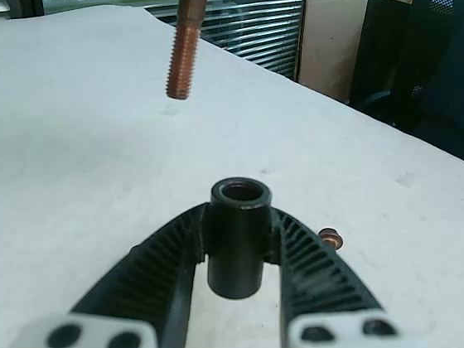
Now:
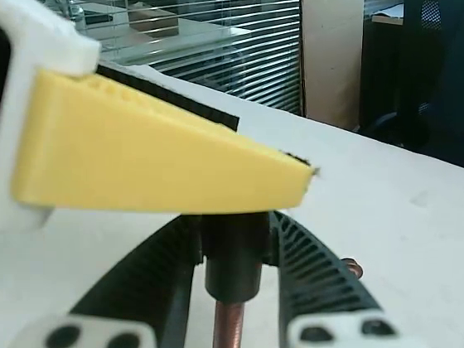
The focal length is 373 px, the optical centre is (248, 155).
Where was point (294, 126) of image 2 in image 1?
[291, 94]
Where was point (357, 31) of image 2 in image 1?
[361, 4]
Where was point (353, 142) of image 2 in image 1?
[348, 116]
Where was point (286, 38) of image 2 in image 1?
[289, 0]
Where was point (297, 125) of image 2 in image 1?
[294, 93]
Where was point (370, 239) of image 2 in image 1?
[354, 214]
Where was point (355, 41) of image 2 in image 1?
[358, 13]
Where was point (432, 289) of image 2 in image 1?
[408, 267]
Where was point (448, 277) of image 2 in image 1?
[424, 257]
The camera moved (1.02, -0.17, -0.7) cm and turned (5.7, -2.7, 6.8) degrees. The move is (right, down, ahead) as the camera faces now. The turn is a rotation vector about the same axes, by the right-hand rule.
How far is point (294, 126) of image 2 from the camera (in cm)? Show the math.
Same point in image 1: (291, 94)
Lens distortion: small
With the camera's turn undone = (291, 94) rotated by (-5.7, 2.7, -6.8) degrees = (303, 126)
Shift in x = 303 - 294 = 9 px, too small to triangulate
Depth by eye ≈ 53.5 cm
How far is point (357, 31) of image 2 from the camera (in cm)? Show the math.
Same point in image 1: (361, 4)
Lens distortion: small
With the camera's turn undone = (361, 4) rotated by (-5.7, 2.7, -6.8) degrees = (360, 31)
Shift in x = 360 - 357 = 3 px, too small to triangulate
Depth by eye ≈ 163.9 cm
